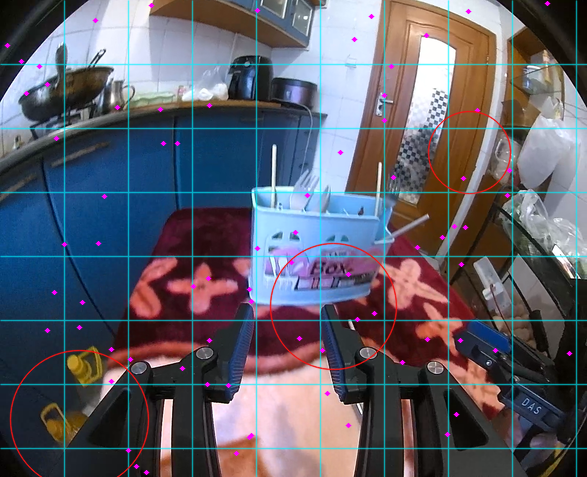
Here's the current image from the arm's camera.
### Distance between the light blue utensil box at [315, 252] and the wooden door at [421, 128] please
roughly 149.8 centimeters

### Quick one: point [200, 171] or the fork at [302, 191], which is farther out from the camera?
point [200, 171]

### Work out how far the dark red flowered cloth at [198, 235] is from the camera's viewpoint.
roughly 41.1 centimeters

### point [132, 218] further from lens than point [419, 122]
no

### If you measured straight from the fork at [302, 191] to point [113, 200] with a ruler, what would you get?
roughly 47.3 centimeters

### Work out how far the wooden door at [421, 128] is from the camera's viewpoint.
roughly 116.7 centimeters

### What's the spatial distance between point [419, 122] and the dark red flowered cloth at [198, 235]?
roughly 152.6 centimeters

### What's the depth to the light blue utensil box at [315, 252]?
roughly 26.1 centimeters

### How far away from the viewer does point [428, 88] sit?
roughly 98.9 centimeters

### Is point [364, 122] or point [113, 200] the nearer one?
point [113, 200]

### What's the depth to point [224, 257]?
roughly 37.1 centimeters

